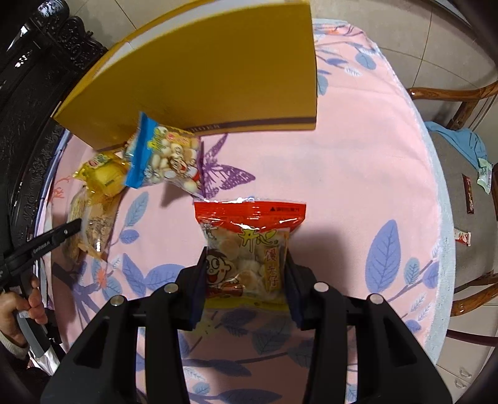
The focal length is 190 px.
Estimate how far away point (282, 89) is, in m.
0.121
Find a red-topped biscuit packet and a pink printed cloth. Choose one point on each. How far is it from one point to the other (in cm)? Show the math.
Red-topped biscuit packet: at (246, 236), depth ~ 10.4 cm
Pink printed cloth: at (367, 176), depth ~ 13.5 cm
Offset across the image ~ 10.8 cm
Depth offset = 13.5 - 10.4 = 3.1 cm
Total distance = sqrt(offset across the image**2 + depth offset**2) = sqrt(10.8**2 + 3.1**2) = 11.2 cm
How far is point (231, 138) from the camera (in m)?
0.183
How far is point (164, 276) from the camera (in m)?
0.154
